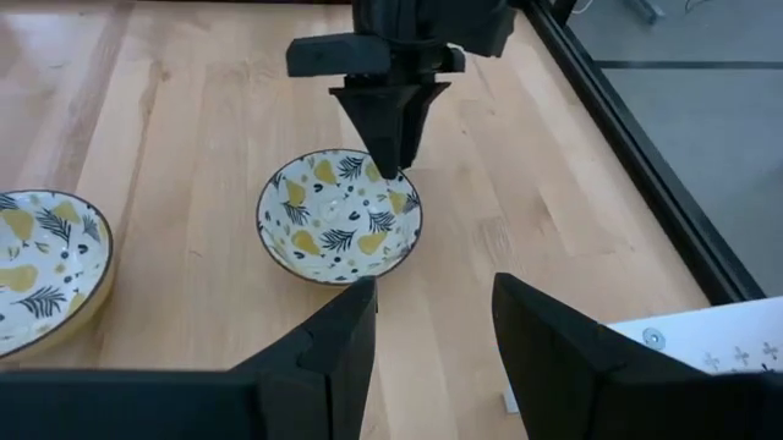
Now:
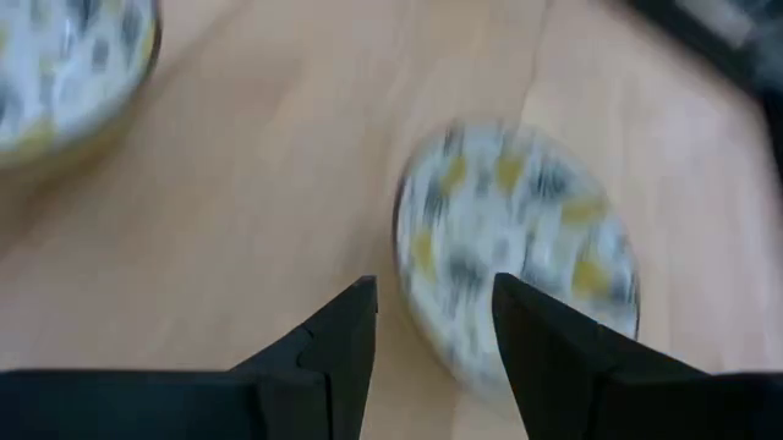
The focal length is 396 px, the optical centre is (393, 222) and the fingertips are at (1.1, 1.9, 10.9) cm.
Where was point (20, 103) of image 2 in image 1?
[62, 297]
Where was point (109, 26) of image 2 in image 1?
[80, 235]
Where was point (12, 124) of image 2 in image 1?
[66, 308]
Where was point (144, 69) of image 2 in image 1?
[109, 245]
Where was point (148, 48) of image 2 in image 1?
[107, 235]
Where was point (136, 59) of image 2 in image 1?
[103, 244]
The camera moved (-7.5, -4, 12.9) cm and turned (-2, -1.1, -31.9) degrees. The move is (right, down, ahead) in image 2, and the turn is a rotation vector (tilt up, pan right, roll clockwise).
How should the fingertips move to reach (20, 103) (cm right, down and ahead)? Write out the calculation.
In image 1: (62, 297)
Lens distortion: small
Corrected for the turn = (62, 297) rotated by (2, 1.1, 31.9) degrees = (88, 101)
Disparity in x = 88 - 20 = 68 px
Pixels from centre = 88 - 393 = -305 px
Depth = (focal length * move right - pixels from centre * move ahead) / disparity = (396 * (-7.5) - (-305) * 12.9) / 68 = (-2970 - (-3934.5)) / 68 = 964.5 / 68 = 14.2 cm
Right of the camera ≈ -13.6 cm
Down from the camera ≈ -4.3 cm
From the fingertips = (right, down, depth) - fingertips = (-13.6, -4.3, 14.2) - (1.1, 1.9, 10.9) = (-14.7, -6.2, 3.3) cm
Would closing now pinch that exact spot? no
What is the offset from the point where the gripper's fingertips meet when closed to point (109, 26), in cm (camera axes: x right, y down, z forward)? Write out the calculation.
In image 1: (80, 235)
Lens distortion: small
Corrected for the turn = (80, 235) rotated by (2, 1.1, 31.9) degrees = (133, 58)
Disparity in y = 58 - 26 = 32 px
Pixels from centre = 58 - 222 = -164 px
Depth = (focal length * move down - pixels from centre * move ahead) / disparity = (396 * (-4) - (-164) * 12.9) / 32 = (-1584 - (-2115.6)) / 32 = 531.6 / 32 = 16.6 cm
Right of the camera ≈ -12.1 cm
Down from the camera ≈ -8.3 cm
From the fingertips = (right, down, depth) - fingertips = (-12.1, -8.3, 16.6) - (1.1, 1.9, 10.9) = (-13.2, -10.2, 5.7) cm
Would closing now pinch that exact spot? no
